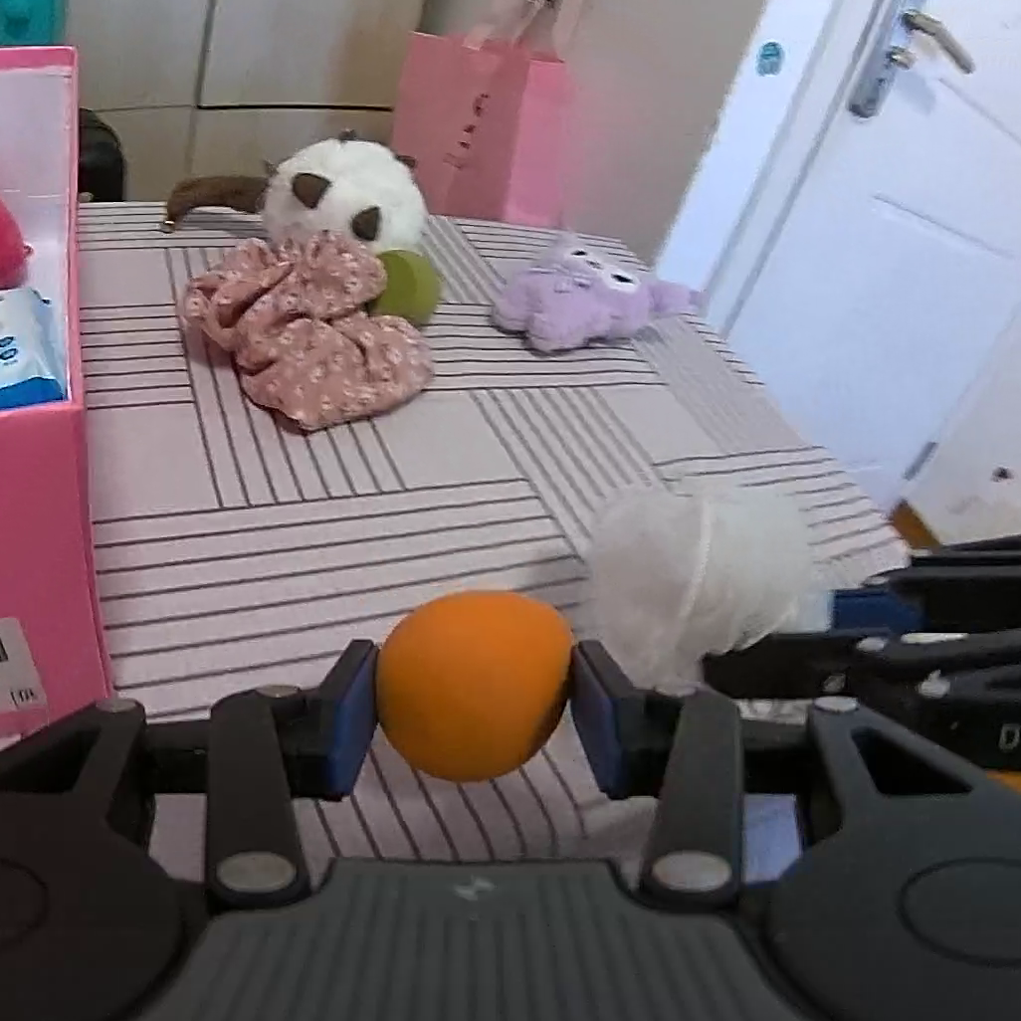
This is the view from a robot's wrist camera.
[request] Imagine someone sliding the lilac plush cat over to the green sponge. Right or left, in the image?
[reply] left
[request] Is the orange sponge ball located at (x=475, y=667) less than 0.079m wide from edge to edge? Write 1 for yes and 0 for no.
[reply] 1
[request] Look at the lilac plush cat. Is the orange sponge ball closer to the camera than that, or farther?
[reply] closer
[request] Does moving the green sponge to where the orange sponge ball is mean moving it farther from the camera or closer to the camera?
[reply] closer
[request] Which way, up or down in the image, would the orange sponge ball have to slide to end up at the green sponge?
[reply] up
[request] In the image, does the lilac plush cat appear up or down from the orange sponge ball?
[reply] up
